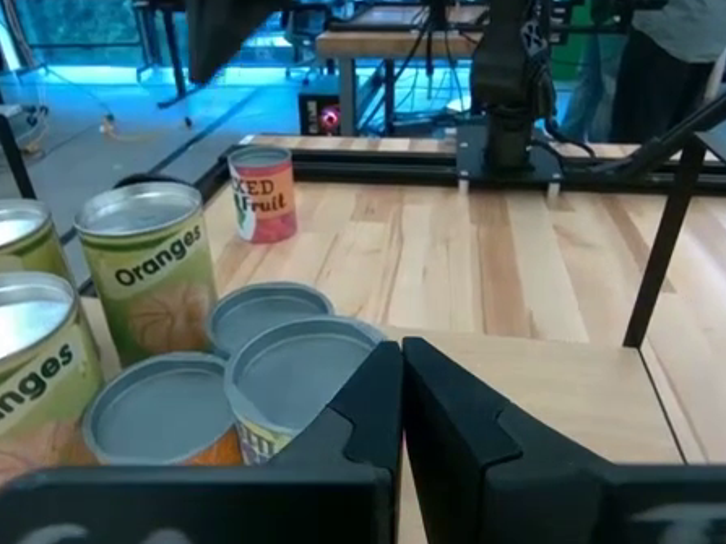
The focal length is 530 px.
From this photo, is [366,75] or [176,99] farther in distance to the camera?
[176,99]

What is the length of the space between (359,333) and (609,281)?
347mm

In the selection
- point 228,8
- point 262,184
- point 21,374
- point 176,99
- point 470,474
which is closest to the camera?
point 470,474

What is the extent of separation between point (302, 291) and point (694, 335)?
31.8 cm

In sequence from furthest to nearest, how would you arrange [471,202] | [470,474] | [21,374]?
[471,202] > [21,374] > [470,474]

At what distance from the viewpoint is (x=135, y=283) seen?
0.818 ft

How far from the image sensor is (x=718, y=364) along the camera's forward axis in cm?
38.2

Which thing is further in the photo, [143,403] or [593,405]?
[593,405]

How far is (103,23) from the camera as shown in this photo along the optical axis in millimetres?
4123

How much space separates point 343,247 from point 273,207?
0.082 metres

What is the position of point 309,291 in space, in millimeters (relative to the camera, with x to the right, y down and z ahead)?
(-29, 10, 284)

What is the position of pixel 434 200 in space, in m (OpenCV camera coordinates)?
(0.085, -0.086, 0.635)

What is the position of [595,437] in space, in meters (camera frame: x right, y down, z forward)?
(0.118, 0.085, 0.271)

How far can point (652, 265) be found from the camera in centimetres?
30.4

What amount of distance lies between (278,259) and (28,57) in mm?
4650

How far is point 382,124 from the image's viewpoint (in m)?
2.726

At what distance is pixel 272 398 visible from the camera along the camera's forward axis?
0.188m

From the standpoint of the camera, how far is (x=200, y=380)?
0.231 metres

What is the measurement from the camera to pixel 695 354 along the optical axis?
0.391 metres

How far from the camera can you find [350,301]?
459 millimetres

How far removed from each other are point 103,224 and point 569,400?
26.5cm

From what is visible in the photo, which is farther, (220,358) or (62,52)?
(62,52)

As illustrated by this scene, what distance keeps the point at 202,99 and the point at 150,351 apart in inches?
163.16
